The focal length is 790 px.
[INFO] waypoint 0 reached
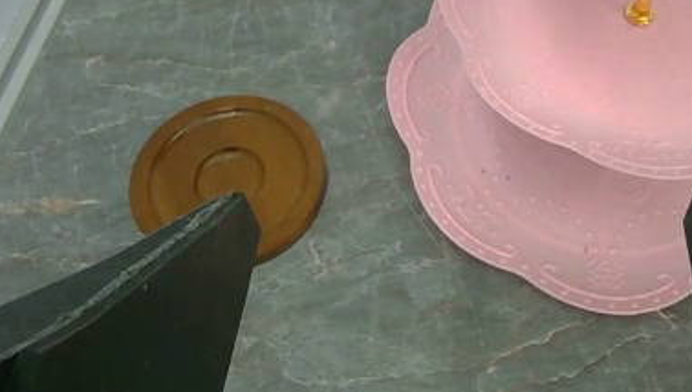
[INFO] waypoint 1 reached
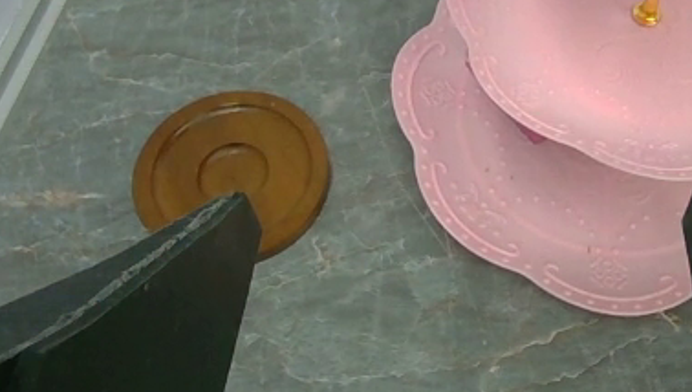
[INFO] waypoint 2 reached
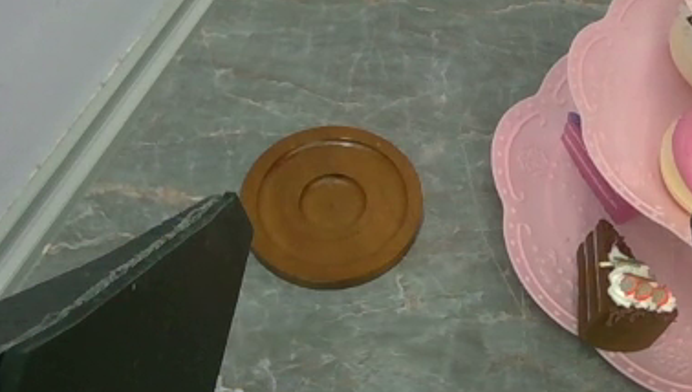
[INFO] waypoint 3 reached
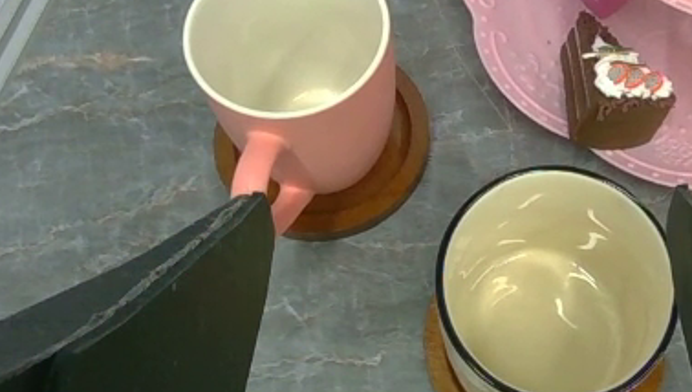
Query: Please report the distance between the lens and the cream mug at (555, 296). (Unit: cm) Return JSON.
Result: {"result_cm": 36}
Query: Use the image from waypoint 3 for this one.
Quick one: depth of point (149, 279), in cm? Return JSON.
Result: {"result_cm": 11}
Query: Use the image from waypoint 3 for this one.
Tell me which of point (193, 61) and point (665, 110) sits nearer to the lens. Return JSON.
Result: {"result": "point (193, 61)"}
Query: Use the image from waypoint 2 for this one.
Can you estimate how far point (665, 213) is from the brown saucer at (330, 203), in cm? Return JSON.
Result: {"result_cm": 21}
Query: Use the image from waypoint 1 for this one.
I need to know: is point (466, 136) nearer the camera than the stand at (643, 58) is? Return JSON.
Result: {"result": false}
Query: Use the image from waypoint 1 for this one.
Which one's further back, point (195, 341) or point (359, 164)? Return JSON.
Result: {"result": "point (359, 164)"}
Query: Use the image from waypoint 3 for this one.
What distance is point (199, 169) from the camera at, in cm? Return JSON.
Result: {"result_cm": 43}
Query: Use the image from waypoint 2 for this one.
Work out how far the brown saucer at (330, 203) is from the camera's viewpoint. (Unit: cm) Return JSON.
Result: {"result_cm": 49}
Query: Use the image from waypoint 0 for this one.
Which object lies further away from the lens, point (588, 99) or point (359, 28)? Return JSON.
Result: {"result": "point (359, 28)"}
